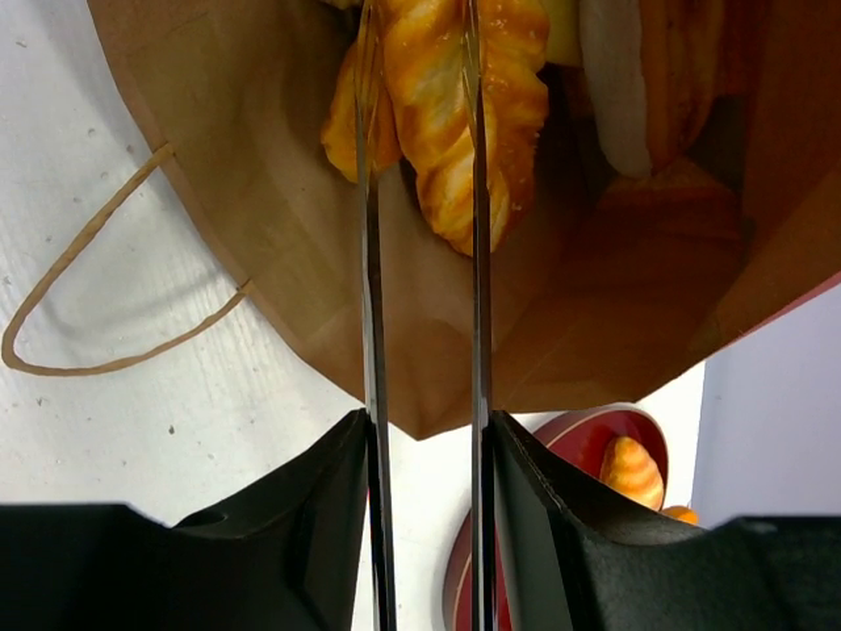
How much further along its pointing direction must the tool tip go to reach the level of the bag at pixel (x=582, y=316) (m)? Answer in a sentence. The axial distance from the jaws to the bag at pixel (x=582, y=316) is 0.095 m.
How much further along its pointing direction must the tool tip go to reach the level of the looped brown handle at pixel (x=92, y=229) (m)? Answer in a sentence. The axial distance from the jaws to the looped brown handle at pixel (x=92, y=229) is 0.096 m.
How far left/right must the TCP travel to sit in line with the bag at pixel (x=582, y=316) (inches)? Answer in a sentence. I need to move sideways to line up with the bag at pixel (x=582, y=316), and the move is 3.2 in right.
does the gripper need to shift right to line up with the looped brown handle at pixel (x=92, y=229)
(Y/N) N.
